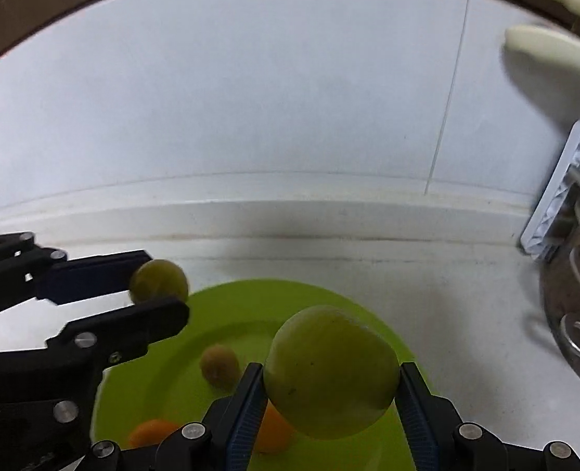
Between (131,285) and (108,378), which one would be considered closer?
(131,285)

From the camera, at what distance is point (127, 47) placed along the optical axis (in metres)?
0.210

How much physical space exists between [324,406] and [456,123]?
25.5cm

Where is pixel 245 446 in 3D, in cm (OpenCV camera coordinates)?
(-1.5, 6.1, 7.9)

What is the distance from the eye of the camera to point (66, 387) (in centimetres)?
7.0

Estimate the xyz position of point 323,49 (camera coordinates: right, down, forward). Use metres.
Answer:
(0.020, -0.144, 0.215)

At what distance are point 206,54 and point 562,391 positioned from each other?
1.307 ft

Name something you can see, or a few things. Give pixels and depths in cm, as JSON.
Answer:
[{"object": "large green fruit", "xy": [333, 377], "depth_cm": 8.9}, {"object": "small brown fruit", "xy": [219, 365], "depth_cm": 18.6}, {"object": "green plate", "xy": [222, 304], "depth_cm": 23.4}]

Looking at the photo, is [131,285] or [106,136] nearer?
[131,285]

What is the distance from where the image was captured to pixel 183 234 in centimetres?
31.9

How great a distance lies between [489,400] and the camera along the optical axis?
17.6 cm

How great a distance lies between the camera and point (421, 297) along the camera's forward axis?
10.02 inches

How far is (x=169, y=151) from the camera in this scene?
0.908ft

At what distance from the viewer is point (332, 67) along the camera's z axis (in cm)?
22.4

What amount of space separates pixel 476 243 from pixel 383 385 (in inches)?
10.90

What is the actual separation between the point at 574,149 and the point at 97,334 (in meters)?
0.348

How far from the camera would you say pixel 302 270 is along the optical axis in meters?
0.283

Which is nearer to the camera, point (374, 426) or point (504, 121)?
point (374, 426)
